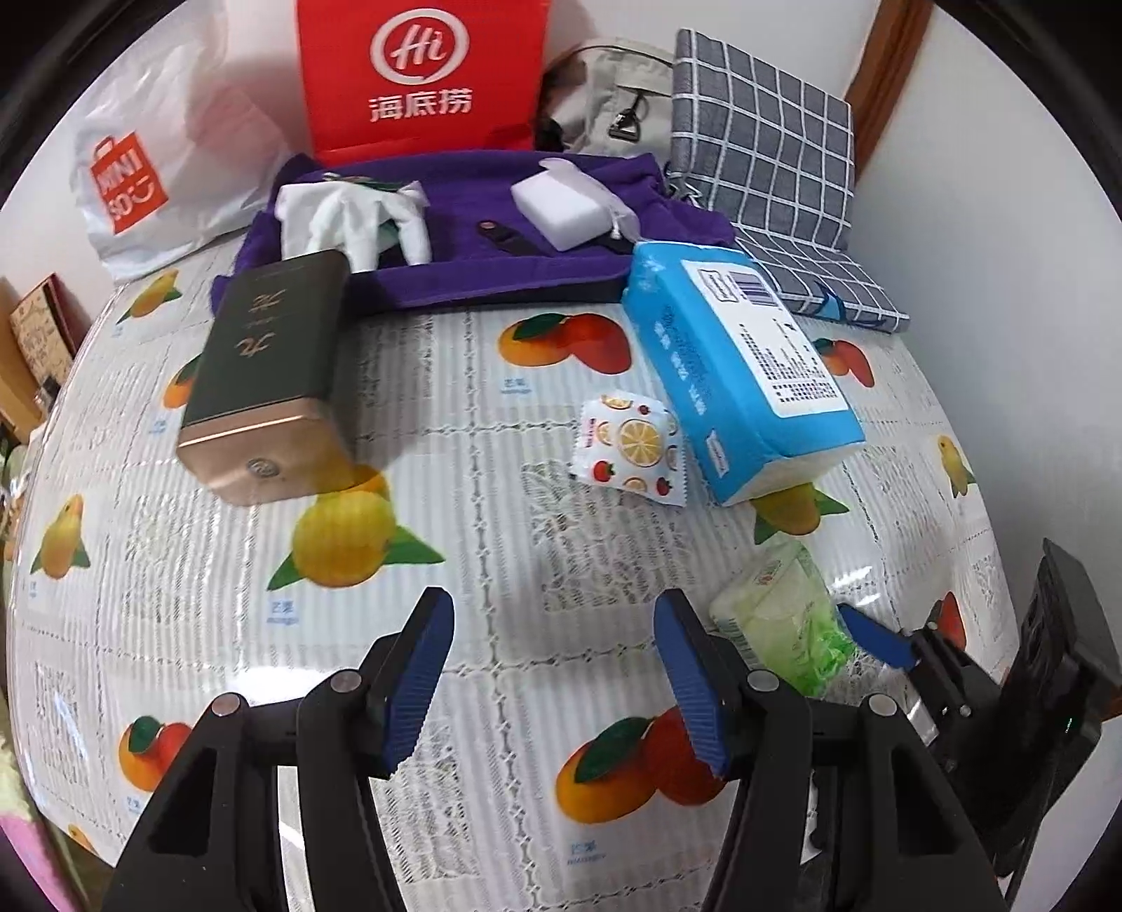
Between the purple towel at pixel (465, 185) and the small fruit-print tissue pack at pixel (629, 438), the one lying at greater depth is the purple towel.
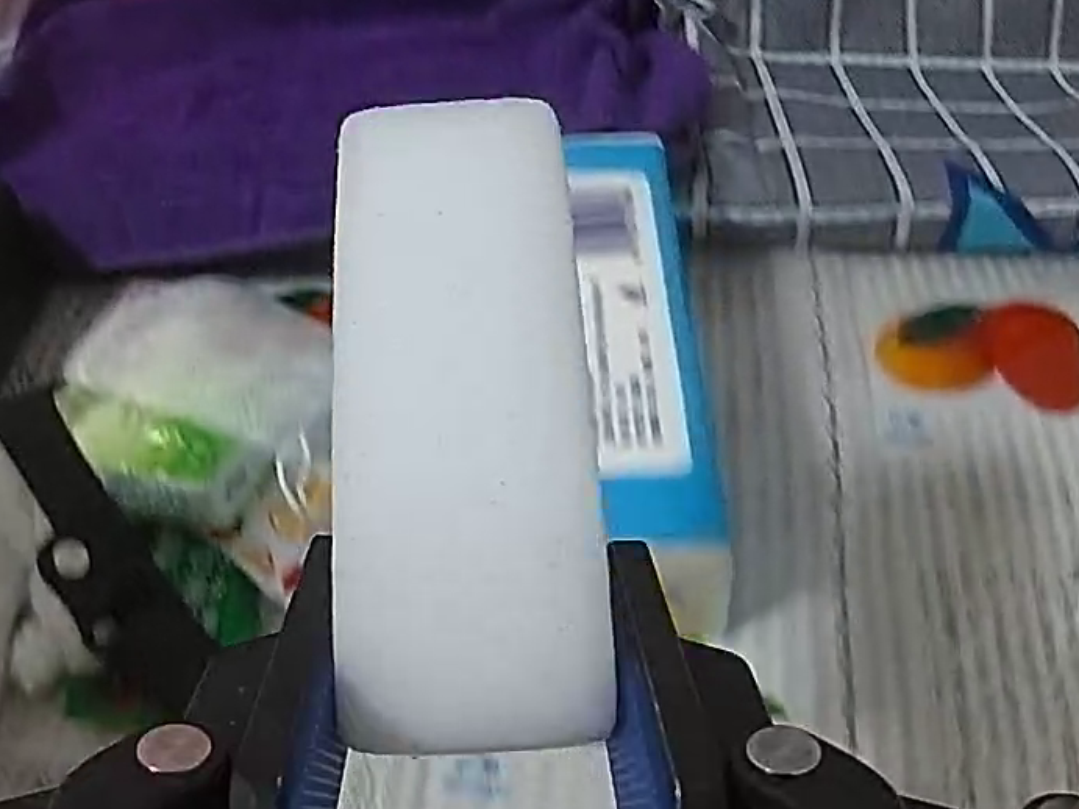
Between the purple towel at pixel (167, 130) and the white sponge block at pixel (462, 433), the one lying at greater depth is the purple towel.
